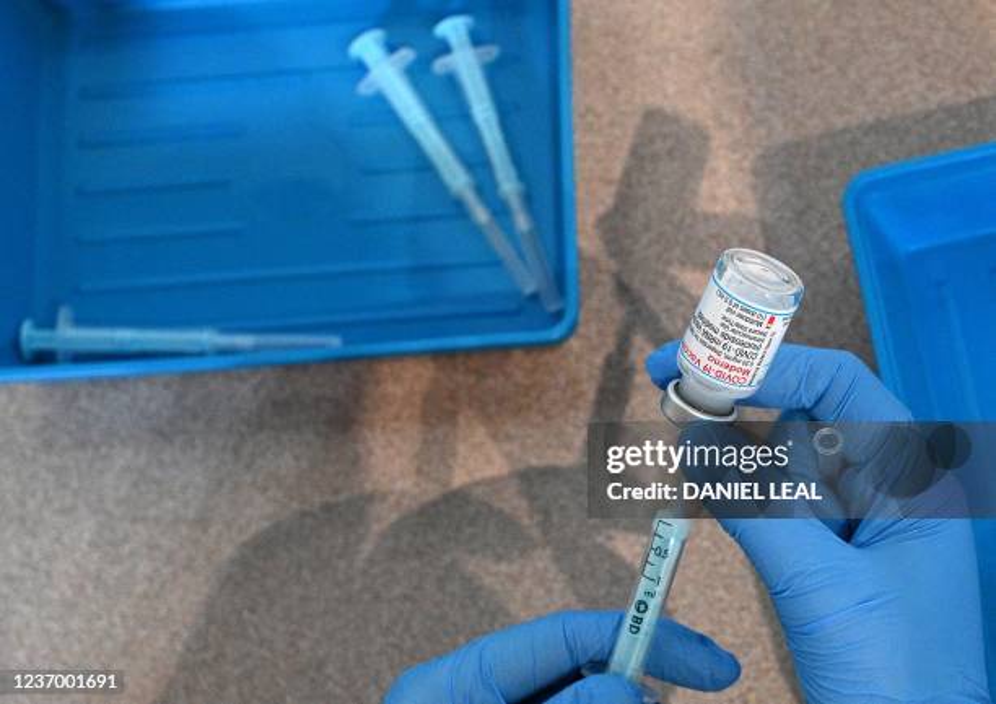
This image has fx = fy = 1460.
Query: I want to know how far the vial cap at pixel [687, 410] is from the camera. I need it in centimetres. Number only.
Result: 41.0
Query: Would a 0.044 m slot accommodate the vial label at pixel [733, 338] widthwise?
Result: yep
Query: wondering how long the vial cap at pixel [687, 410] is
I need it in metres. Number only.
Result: 0.021
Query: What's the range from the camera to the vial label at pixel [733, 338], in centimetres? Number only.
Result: 38.2
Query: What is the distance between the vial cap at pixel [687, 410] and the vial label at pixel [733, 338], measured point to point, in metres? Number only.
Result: 0.036
